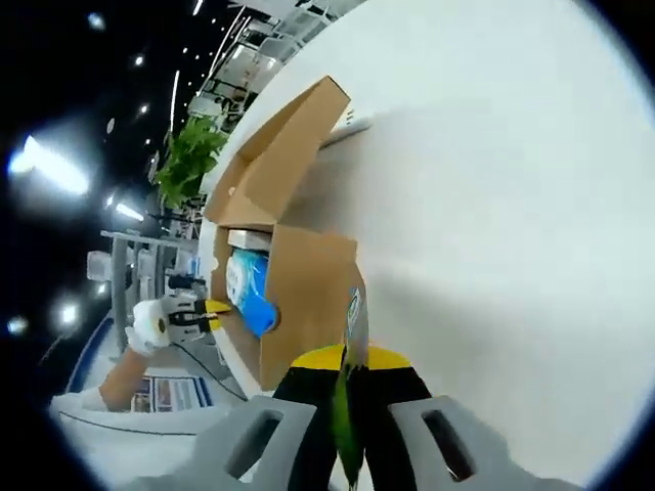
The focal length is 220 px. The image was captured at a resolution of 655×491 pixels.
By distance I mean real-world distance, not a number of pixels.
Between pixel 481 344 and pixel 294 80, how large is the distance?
2.342 ft

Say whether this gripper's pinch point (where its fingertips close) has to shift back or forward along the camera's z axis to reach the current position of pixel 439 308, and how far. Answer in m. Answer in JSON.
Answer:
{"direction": "forward", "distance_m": 0.021}

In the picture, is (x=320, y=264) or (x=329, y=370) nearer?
(x=329, y=370)

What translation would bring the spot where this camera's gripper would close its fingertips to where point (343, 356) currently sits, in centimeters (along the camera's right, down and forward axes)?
(-1.1, -0.6, -3.8)

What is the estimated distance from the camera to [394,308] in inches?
7.05

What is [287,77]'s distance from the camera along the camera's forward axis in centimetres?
54.9

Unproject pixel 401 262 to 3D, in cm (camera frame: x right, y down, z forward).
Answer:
(5.0, 1.1, 18.1)

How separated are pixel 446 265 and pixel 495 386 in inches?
4.05

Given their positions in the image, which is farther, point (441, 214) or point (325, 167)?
point (325, 167)

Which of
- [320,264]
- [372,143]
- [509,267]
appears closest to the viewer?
[509,267]

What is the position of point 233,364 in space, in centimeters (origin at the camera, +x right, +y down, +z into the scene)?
(-33.0, 34.8, 52.0)

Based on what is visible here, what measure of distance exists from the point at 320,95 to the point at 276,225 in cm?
12.8

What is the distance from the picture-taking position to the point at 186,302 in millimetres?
292

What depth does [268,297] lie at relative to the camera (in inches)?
6.24

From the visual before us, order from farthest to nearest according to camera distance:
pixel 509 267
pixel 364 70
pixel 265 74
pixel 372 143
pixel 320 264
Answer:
pixel 265 74
pixel 364 70
pixel 372 143
pixel 320 264
pixel 509 267

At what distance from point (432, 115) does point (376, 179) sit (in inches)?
3.60

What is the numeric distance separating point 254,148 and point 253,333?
0.317 metres

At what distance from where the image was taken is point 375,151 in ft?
0.717

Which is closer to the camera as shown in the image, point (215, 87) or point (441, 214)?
point (441, 214)

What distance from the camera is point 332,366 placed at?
8.3cm

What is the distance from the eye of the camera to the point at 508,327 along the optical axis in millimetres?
107

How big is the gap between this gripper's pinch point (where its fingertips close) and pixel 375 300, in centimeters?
7.1

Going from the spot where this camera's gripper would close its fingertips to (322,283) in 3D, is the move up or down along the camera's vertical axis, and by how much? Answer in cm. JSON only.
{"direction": "up", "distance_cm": 2.4}

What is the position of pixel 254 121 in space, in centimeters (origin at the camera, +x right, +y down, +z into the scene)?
(-36.7, -52.8, 71.9)

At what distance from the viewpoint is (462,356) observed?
12.7cm

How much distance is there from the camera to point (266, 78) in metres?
3.458

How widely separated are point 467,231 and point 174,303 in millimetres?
422
